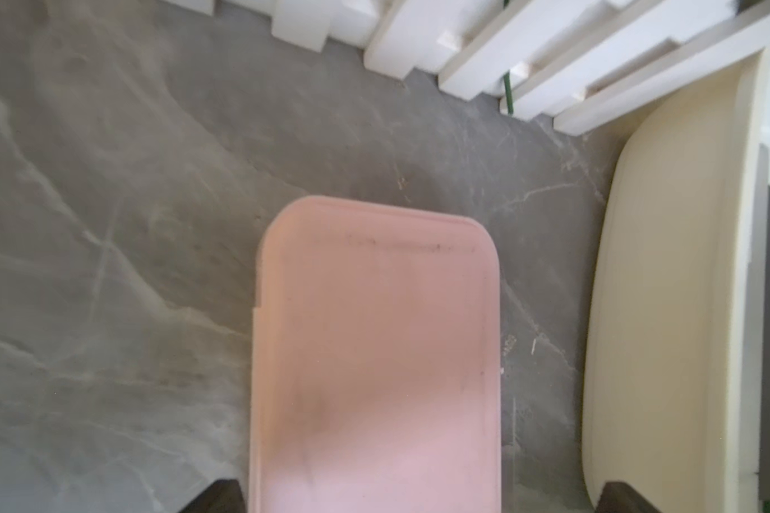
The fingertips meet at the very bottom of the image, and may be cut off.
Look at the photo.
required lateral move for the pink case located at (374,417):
Left
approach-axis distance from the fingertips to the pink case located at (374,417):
2.9 cm
